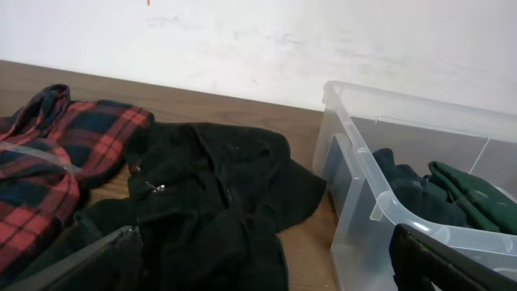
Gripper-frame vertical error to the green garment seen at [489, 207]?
Down: 4.8 in.
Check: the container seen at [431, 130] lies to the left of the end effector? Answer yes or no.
No.
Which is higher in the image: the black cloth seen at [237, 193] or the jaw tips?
The black cloth seen at [237, 193].
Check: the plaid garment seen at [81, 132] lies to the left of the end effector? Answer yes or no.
Yes.
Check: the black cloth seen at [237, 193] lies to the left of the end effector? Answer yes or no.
Yes.
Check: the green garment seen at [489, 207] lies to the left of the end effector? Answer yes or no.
No.
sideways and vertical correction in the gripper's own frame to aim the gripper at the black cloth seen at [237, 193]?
Left: 0.8 in, down: 3.1 in.
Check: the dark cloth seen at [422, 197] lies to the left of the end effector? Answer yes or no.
No.
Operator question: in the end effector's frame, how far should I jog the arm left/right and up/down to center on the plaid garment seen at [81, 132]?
Left: 8.6 in, down: 2.1 in.
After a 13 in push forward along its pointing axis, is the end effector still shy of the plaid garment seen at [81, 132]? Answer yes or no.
No.
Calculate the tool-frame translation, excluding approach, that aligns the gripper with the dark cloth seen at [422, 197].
Right: 7.4 in, down: 4.4 in.
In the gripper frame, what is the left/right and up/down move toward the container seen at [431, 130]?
Right: 10.5 in, down: 3.3 in.
